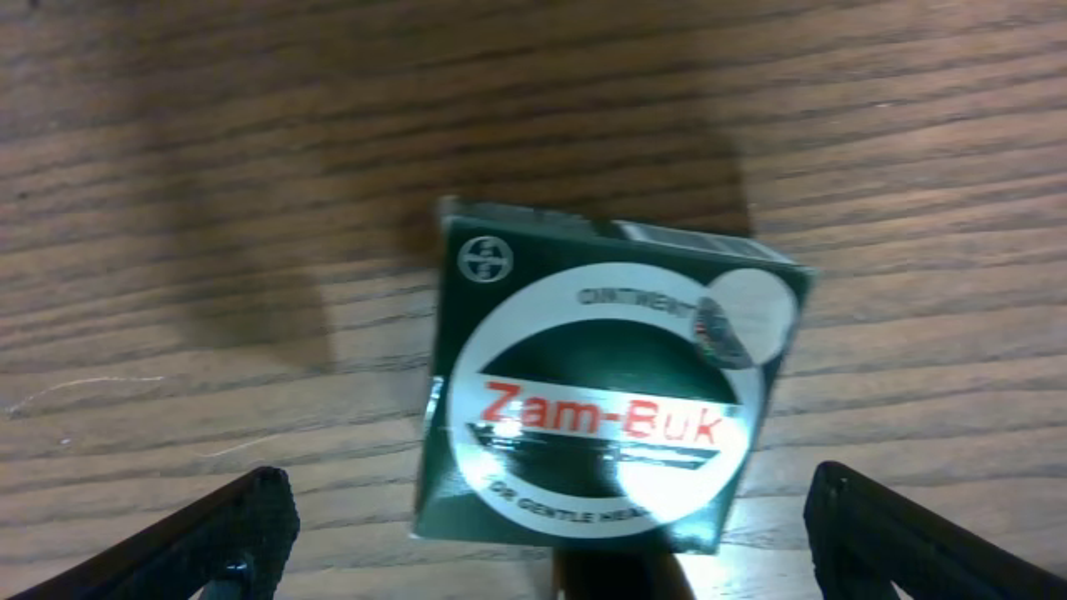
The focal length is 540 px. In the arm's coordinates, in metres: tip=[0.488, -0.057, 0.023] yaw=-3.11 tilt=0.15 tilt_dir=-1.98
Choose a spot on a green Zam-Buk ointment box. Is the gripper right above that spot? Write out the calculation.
Green Zam-Buk ointment box: at (617, 324)
Going straight down, the gripper lands at: (531, 485)
Error right in the image ~ 0.014 m
Error up in the image ~ 0.031 m
Image right, in the arm's axes = (cos(yaw), sin(yaw)) = (cos(-3.11), sin(-3.11)) = (-1.000, -0.032)
Image up, in the arm's axes = (-sin(yaw), cos(yaw)) = (0.032, -1.000)
Move = error right * image right + error up * image up = 0.014 * (-1.000, -0.032) + 0.031 * (0.032, -1.000) = (-0.013, -0.031) m
Goal = tip + move = (0.488, -0.057) + (-0.013, -0.031) = (0.475, -0.088) m
Length of the move = sqrt((-0.013)**2 + (-0.031)**2) = 0.034 m
Lined up (within 0.02 m)? 0.034 >= 0.02, so no
